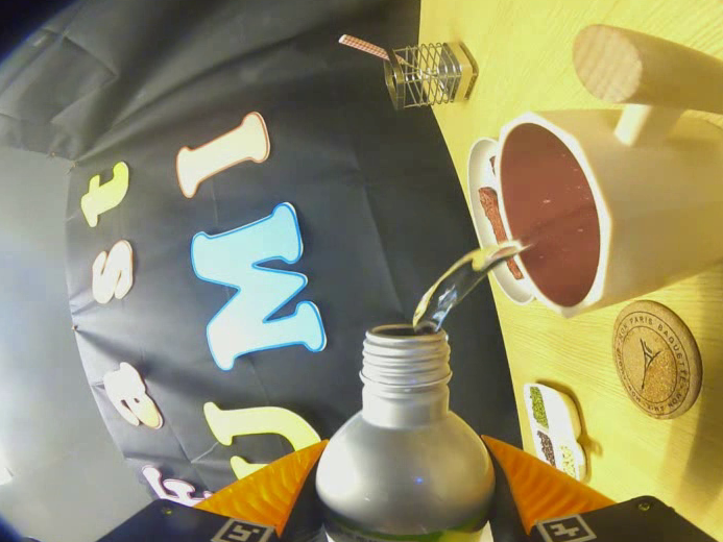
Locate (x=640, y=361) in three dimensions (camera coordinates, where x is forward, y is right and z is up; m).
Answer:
(0.156, 0.174, -0.061)

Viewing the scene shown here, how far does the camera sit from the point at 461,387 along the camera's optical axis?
0.592 m

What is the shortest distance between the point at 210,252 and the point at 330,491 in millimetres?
751

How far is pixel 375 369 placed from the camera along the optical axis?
98 mm

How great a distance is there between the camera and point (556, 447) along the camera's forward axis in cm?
28.9

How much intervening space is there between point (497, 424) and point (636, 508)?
2.036 feet

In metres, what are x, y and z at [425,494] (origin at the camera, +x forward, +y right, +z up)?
(0.078, 0.016, -0.074)

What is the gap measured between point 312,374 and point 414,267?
32.0 centimetres

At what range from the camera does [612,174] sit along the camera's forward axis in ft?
0.206

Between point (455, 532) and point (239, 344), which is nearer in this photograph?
point (455, 532)

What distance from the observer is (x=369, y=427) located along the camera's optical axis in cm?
9.7

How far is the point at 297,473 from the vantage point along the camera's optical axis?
10.0 centimetres

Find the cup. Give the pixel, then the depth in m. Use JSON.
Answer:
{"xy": [627, 203], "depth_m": 0.063}

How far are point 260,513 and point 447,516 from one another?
57 mm

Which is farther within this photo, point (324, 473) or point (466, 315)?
point (466, 315)

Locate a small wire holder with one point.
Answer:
(430, 74)

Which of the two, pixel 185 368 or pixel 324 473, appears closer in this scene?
pixel 324 473

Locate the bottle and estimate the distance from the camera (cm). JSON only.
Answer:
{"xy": [405, 481], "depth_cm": 8.1}

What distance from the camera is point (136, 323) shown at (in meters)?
0.798

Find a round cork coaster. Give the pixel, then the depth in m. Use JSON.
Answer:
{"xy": [655, 359], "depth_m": 0.139}

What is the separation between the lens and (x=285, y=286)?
68.9 cm
